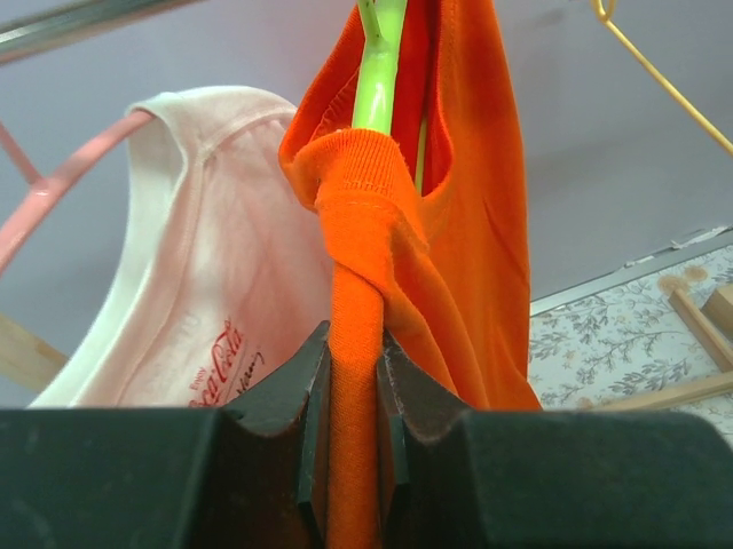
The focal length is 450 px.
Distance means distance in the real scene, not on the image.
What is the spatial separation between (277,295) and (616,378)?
1.633ft

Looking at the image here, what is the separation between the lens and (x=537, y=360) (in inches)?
24.35

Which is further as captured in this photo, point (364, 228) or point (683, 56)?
point (683, 56)

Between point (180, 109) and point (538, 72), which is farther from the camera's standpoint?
point (538, 72)

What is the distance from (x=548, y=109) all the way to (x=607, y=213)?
0.226 meters

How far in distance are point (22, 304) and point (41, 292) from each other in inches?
1.05

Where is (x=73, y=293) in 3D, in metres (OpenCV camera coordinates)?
(-0.304, 0.016, 0.477)

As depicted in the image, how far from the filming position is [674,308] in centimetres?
62.2

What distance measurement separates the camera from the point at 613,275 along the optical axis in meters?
0.683

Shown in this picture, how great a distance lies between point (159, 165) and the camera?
0.219 meters

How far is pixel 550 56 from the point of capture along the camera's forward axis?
15.97 inches

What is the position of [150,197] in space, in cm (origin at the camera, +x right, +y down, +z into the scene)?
(-10.0, -4.0, 21.7)

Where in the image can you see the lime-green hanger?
[378,69]

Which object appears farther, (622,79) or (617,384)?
(617,384)

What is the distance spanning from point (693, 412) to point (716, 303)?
0.149 meters

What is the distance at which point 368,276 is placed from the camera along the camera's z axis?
0.111 m

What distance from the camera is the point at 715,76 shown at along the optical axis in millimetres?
472

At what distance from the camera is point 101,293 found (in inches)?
19.20
